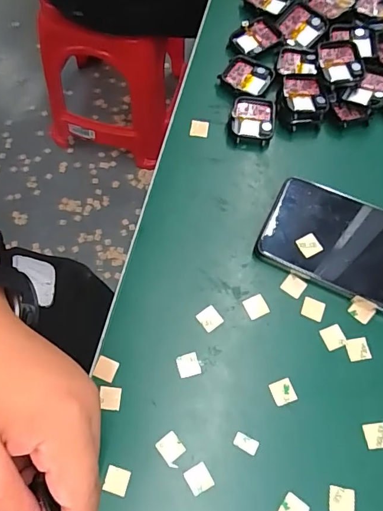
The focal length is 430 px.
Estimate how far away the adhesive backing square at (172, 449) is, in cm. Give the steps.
Endpoints: (158, 440), (177, 468)
Actual size ≈ 2.3 cm
Size in pixels = √((177 - 158)² + (468 - 440)²) = 34 px
Depth = focal length × actual size / size in pixels = 430 × 2.3 / 34 = 29.1 cm
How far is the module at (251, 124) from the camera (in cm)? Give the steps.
Endpoints: (261, 98), (261, 146)
Actual size ≈ 4.3 cm
Size in pixels = 146 - 98 = 48 px
Depth = focal length × actual size / size in pixels = 430 × 4.3 / 48 = 38.5 cm
